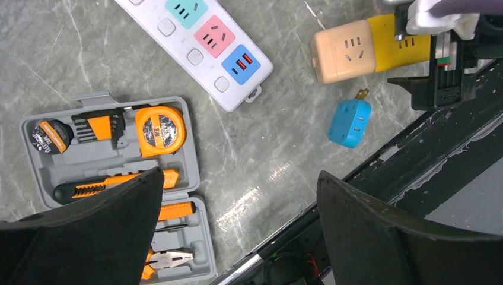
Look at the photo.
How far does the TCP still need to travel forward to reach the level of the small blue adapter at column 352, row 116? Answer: 12.7 cm.
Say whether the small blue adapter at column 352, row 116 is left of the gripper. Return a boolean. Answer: False
